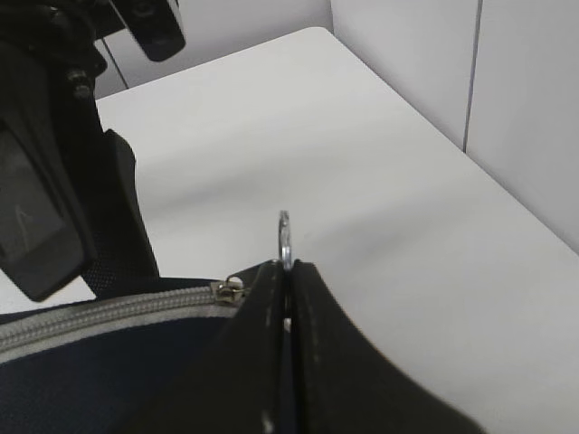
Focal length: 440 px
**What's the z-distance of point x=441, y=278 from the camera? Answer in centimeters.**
37.3 centimeters.

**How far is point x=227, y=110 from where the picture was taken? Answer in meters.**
0.647 meters.

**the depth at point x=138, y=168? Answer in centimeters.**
58.6 centimeters.

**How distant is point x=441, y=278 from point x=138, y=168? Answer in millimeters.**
404 millimeters.

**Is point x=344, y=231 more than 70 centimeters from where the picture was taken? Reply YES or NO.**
NO.

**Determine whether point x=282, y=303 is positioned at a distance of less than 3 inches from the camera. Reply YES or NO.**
NO.

